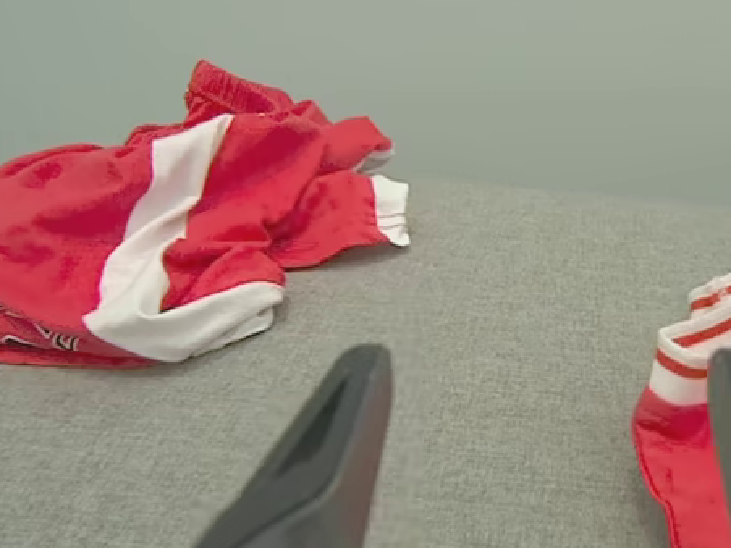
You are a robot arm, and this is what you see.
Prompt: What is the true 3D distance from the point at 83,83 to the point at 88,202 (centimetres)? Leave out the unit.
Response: 52.2

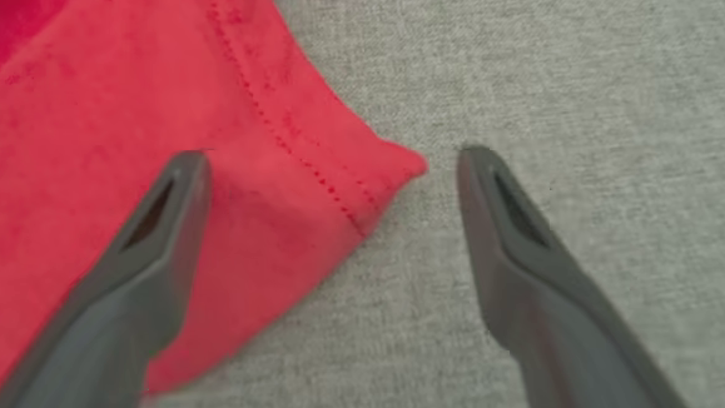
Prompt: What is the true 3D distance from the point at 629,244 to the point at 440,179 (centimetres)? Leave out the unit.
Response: 3.8

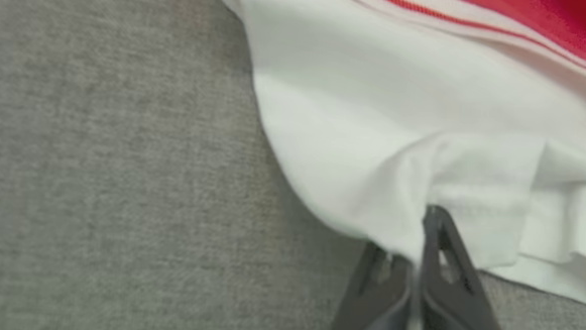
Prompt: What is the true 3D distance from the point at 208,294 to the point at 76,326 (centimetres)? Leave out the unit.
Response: 2.3

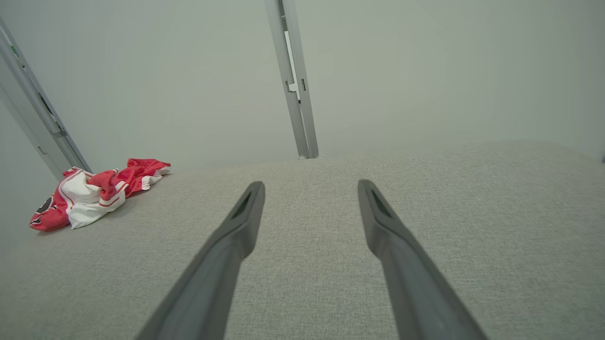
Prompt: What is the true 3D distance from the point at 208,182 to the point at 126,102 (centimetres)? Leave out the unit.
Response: 65.1

